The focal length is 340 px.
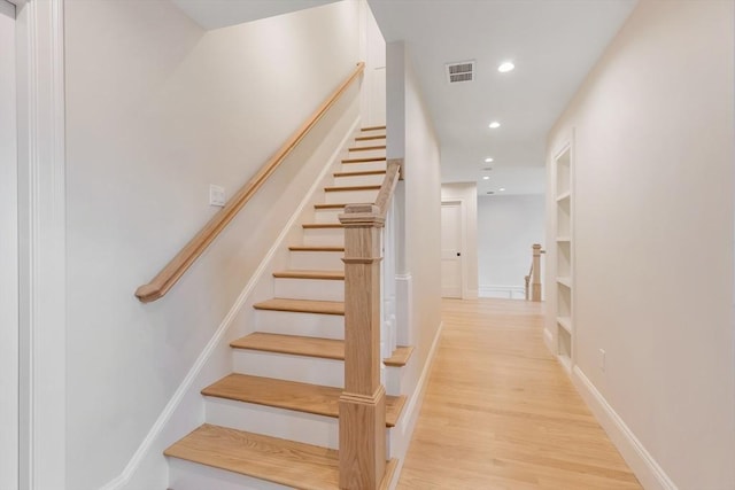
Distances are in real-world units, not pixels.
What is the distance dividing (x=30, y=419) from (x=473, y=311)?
205 inches

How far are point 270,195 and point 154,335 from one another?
3.95 ft

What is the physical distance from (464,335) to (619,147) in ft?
9.11

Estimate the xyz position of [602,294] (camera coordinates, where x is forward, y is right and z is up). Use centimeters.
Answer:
(212, 148, -31)

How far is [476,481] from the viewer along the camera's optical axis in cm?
161

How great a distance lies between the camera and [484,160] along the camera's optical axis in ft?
15.9

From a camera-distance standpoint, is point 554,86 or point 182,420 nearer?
point 182,420

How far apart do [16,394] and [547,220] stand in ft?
13.4

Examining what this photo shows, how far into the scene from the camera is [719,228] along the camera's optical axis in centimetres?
113

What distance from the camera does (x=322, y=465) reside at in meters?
1.42

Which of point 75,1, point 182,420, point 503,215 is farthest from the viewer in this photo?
point 503,215

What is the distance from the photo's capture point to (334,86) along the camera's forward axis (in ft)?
12.0

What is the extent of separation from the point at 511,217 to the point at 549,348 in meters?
6.30

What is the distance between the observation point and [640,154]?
164 centimetres

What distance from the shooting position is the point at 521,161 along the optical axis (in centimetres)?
492

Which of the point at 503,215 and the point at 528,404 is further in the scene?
the point at 503,215

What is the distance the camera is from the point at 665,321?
144 centimetres

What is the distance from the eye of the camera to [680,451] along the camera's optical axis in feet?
4.35

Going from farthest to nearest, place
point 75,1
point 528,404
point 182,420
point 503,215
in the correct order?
point 503,215, point 528,404, point 182,420, point 75,1

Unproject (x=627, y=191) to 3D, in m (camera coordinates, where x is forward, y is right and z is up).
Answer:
(1.78, 1.38, 0.29)

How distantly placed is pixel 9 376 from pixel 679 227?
2447 millimetres

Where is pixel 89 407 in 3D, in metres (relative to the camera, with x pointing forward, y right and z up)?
(1.22, -1.01, -0.59)

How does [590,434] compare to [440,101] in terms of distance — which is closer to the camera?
[590,434]
